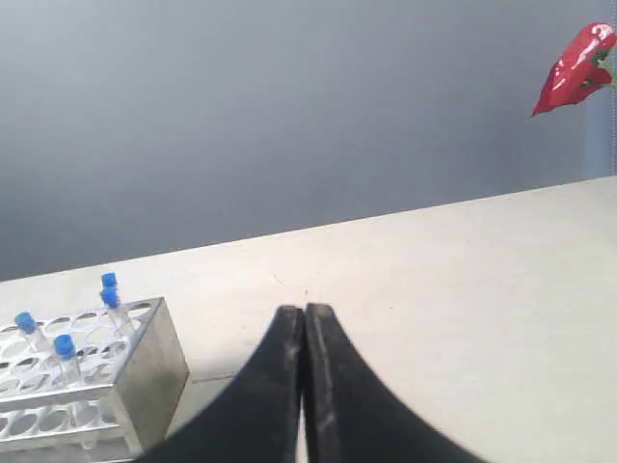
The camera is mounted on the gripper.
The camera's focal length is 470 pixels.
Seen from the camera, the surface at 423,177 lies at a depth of 98.0 cm.
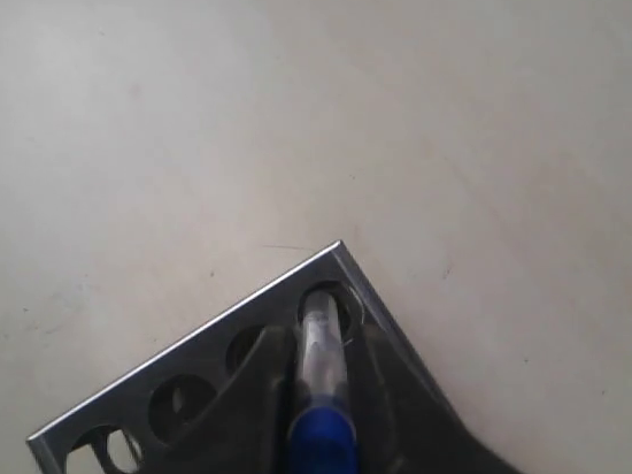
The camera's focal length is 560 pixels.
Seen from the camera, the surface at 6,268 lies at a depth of 26.1 cm.
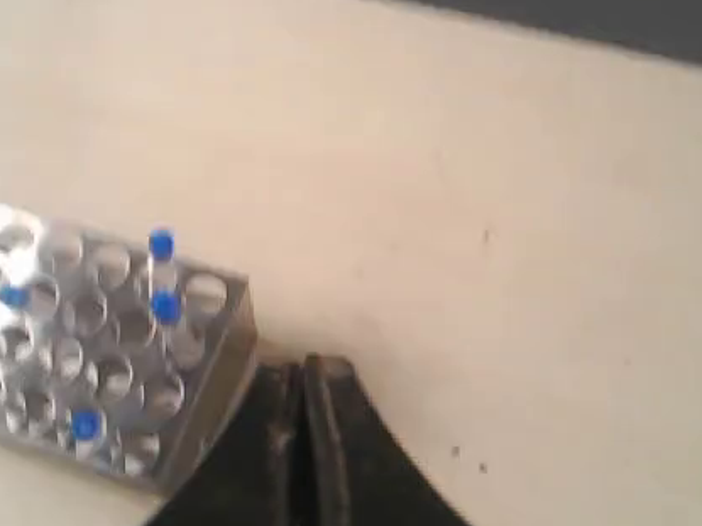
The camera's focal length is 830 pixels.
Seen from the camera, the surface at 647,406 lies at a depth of 48.1 cm.
